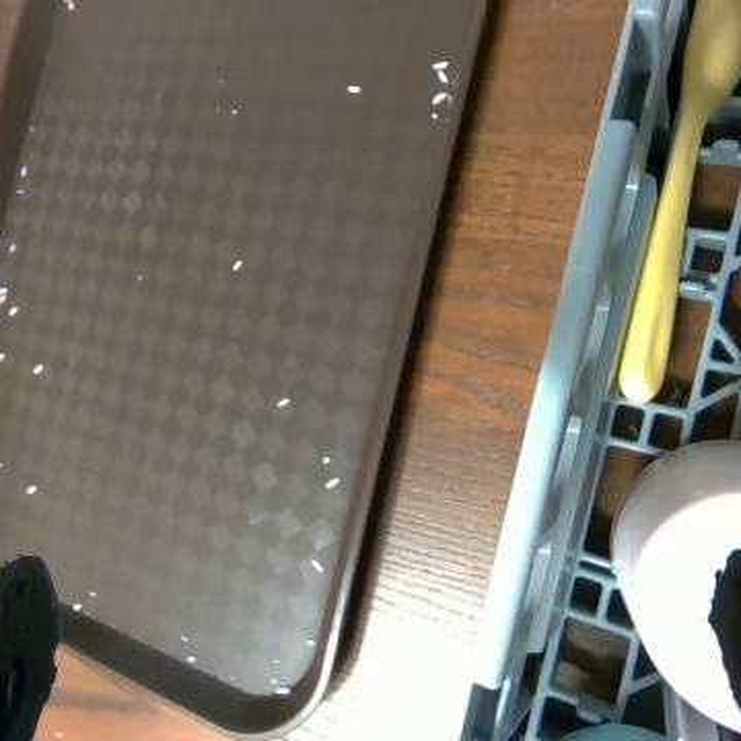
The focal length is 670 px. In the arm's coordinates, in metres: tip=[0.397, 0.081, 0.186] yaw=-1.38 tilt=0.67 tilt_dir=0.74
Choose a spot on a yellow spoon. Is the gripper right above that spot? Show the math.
Yellow spoon: pixel (655, 305)
Where the gripper would land: (507, 538)
Offset right in the picture ≈ 0.040 m
Offset up in the picture ≈ 0.076 m
Picture right, in the arm's axes = (cos(yaw), sin(yaw)) = (cos(-1.38), sin(-1.38)) = (0.190, -0.982)
Picture up, in the arm's axes = (-sin(yaw), cos(yaw)) = (0.982, 0.190)
Move = offset right × picture right + offset up × picture up = 0.040 × (0.190, -0.982) + 0.076 × (0.982, 0.190) = (0.082, -0.025) m
Goal = tip + move = (0.397, 0.081) + (0.082, -0.025) = (0.479, 0.056) m
Length of the move = √(0.082² + (-0.025)²) = 0.086 m
Lined up (within 0.02 m)? 0.086 ≥ 0.02, so no
